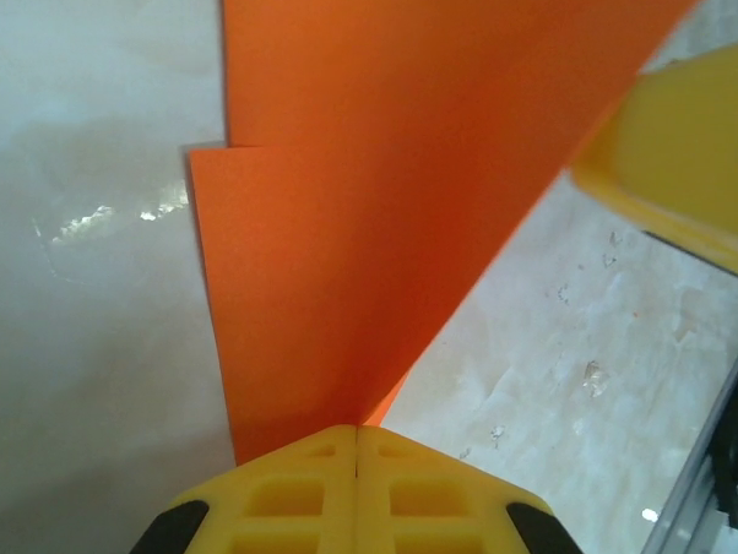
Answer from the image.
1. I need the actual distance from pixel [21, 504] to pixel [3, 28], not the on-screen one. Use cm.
6.9 cm
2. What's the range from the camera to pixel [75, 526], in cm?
7.4 cm
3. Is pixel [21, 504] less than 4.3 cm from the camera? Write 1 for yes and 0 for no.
0
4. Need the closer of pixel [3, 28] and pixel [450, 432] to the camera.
pixel [3, 28]
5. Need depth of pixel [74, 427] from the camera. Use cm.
7.3 cm
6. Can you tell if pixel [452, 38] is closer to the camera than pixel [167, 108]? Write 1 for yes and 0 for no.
0
